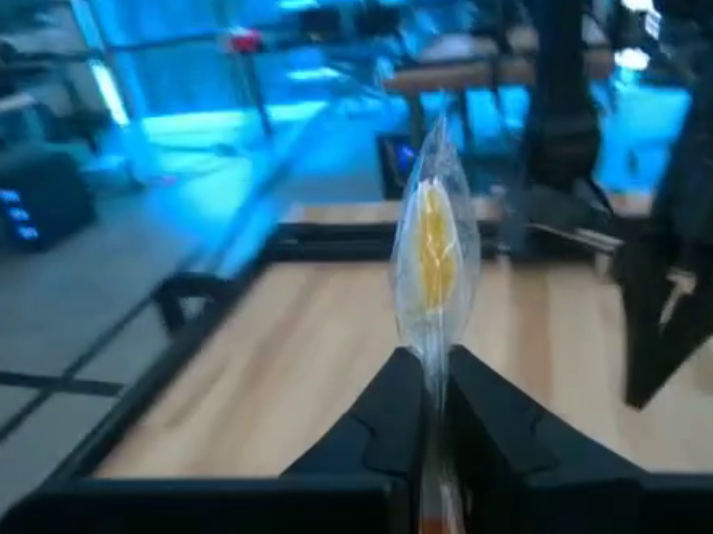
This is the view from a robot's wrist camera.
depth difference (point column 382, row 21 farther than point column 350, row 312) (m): 3.186
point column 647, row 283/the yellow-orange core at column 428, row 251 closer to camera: yellow-orange core at column 428, row 251
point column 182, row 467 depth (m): 0.421
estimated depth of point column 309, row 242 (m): 0.708
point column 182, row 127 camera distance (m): 4.622
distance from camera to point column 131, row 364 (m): 2.079
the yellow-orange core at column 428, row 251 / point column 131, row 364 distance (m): 2.206
